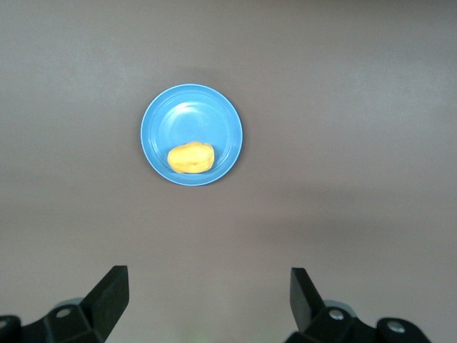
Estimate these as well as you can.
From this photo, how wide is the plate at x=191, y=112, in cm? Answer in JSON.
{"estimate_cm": 19.9}
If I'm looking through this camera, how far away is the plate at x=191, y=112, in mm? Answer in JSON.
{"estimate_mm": 549}
